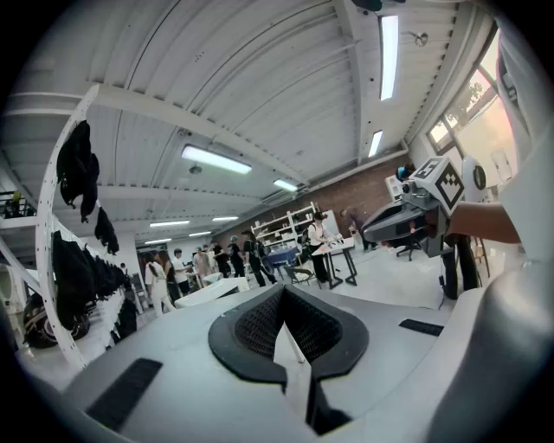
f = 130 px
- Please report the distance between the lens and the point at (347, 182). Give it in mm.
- The depth is 4358 mm.
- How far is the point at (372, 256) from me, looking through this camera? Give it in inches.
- 111.8 in.
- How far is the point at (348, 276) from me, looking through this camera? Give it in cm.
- It's roughly 241.1 cm from the lens.
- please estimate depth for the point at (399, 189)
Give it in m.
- The camera is 3.343 m from the point at (399, 189).
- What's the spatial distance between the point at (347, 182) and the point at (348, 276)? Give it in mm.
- Estimated: 3341 mm.
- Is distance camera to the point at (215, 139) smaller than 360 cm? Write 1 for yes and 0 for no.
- 1
